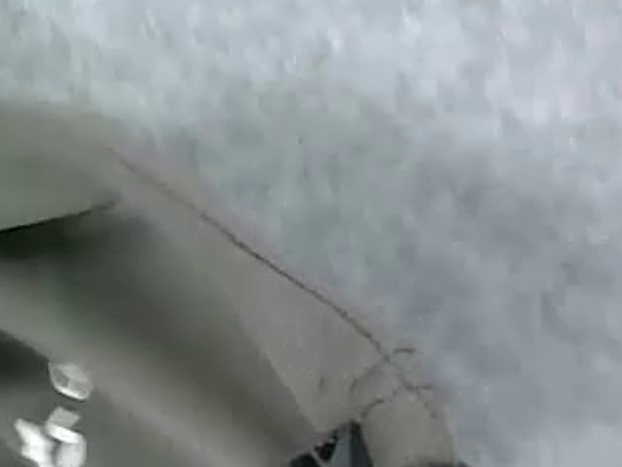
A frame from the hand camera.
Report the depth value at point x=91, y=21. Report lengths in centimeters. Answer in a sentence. In this image, the depth of point x=91, y=21 is roughly 27.5 cm.
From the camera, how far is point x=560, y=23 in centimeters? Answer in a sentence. In this image, the depth of point x=560, y=23 is roughly 27.6 cm.
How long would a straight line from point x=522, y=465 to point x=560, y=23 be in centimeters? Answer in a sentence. In the real scene, point x=522, y=465 and point x=560, y=23 are separated by 13.5 cm, point to point.
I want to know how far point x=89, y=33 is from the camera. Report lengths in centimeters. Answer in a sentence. The camera depth at point x=89, y=33 is 27.4 cm.
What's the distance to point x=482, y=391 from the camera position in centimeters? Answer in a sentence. The distance from the camera to point x=482, y=391 comes out to 25.6 cm.
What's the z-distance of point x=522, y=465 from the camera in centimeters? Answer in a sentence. The image puts point x=522, y=465 at a depth of 25.3 cm.
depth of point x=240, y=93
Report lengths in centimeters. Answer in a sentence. The image puts point x=240, y=93 at a depth of 27.2 cm.
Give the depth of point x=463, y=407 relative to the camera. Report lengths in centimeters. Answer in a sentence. The range from the camera to point x=463, y=407 is 25.6 cm.
